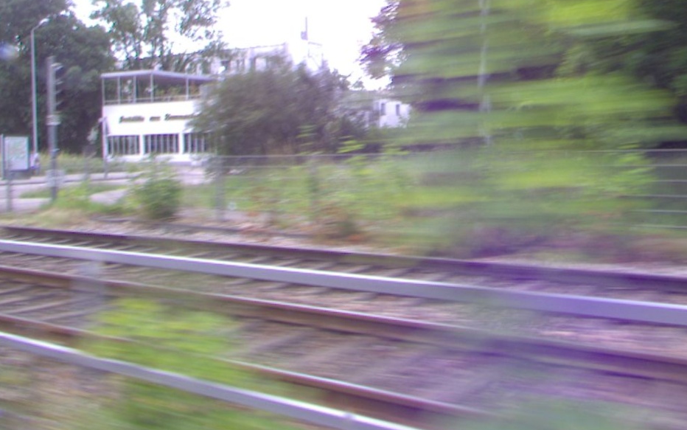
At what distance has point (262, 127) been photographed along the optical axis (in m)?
23.1

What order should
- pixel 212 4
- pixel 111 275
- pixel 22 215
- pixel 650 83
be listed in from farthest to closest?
1. pixel 212 4
2. pixel 22 215
3. pixel 650 83
4. pixel 111 275

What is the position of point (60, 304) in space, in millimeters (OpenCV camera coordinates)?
(-2918, 874, 8234)

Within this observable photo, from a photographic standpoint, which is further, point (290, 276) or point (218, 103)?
point (218, 103)

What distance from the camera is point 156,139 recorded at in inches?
2369

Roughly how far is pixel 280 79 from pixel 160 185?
915cm

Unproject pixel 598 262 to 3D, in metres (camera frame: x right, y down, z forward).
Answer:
(3.31, 0.60, 9.08)

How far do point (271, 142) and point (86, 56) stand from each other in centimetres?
4450

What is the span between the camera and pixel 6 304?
853 cm

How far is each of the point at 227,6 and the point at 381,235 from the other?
70.4 metres

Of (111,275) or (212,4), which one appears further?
(212,4)

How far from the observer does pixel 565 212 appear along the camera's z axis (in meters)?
2.06

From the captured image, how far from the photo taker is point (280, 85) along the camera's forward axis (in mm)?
21747

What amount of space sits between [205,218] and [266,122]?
21.7 feet

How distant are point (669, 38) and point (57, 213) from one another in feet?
44.7

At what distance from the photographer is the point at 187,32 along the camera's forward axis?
78.6m

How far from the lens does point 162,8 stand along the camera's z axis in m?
74.3

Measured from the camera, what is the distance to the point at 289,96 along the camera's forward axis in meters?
22.1

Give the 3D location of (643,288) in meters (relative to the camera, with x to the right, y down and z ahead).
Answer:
(3.21, 0.77, 7.43)

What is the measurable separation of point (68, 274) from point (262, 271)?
2.80 meters

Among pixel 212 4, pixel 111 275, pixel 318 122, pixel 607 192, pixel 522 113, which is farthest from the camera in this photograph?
pixel 212 4

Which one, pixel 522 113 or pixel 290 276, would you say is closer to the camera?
pixel 522 113

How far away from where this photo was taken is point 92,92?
6567cm
